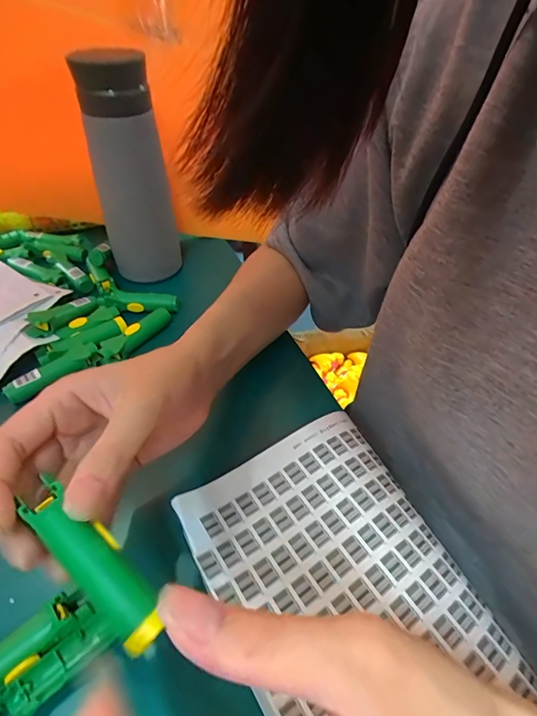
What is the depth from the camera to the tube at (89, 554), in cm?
16.3
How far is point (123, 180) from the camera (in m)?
0.369
